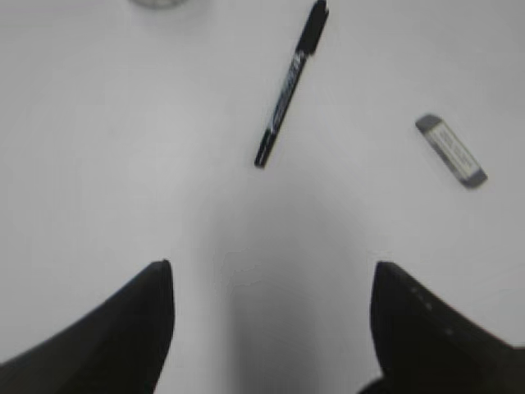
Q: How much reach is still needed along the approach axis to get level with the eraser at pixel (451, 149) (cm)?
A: 18.5 cm
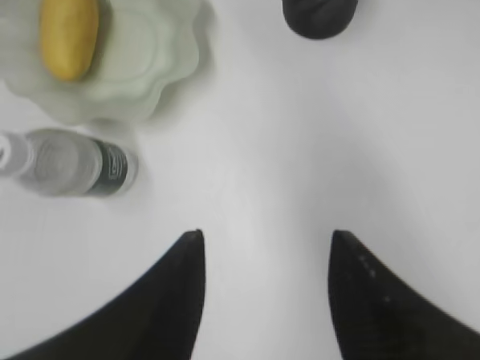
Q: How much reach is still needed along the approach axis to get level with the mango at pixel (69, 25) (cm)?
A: 31.0 cm
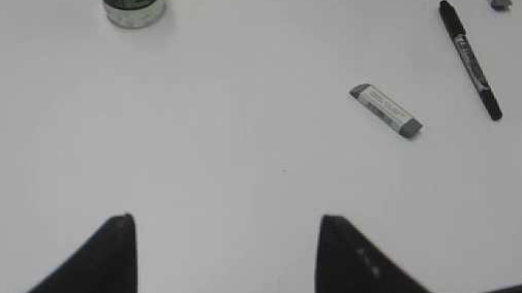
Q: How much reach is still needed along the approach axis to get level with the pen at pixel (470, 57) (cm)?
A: 34.9 cm
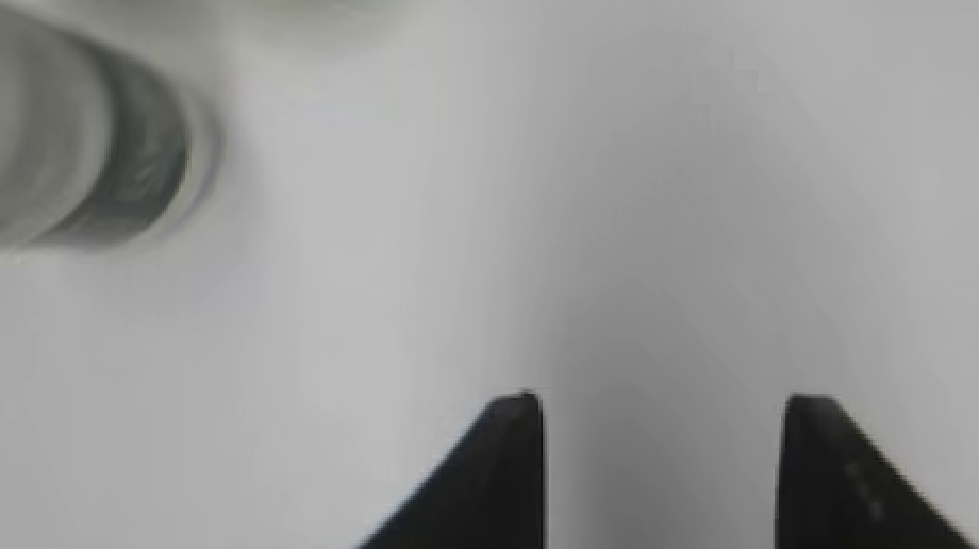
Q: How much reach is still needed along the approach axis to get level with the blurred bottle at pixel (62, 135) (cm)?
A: 10.2 cm
